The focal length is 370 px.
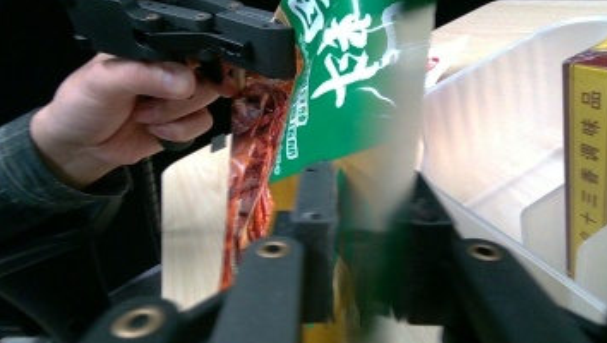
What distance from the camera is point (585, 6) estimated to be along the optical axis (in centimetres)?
45.6

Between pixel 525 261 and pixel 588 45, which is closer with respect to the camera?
pixel 525 261

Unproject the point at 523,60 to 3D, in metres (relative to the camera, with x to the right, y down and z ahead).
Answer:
(0.144, -0.072, 0.234)

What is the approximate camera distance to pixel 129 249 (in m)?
1.087

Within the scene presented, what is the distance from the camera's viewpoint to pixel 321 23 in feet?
0.418

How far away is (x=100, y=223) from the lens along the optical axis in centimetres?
38.5

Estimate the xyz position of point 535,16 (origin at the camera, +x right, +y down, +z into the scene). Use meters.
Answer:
(0.319, -0.213, 0.488)

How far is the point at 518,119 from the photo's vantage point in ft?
0.818

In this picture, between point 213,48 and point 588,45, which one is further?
point 588,45

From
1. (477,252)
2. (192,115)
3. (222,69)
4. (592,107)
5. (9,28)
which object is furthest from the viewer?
(9,28)

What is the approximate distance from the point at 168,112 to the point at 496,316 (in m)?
0.211

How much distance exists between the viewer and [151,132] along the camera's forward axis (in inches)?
9.69

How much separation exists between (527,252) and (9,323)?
55.00 inches

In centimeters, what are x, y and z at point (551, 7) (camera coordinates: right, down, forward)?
(34.2, -22.6, 49.0)

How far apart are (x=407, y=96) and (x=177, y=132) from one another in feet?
0.569

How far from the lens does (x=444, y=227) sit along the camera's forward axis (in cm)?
7.2

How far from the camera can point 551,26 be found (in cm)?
23.1

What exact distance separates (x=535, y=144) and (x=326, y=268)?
25.6 cm

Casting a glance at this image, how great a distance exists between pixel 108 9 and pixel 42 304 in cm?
36.6

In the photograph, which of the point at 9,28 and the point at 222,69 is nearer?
the point at 222,69

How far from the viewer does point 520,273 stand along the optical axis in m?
0.061

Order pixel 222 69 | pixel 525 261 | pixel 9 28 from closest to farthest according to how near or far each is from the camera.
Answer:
pixel 525 261, pixel 222 69, pixel 9 28

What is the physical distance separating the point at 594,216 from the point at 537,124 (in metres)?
0.126
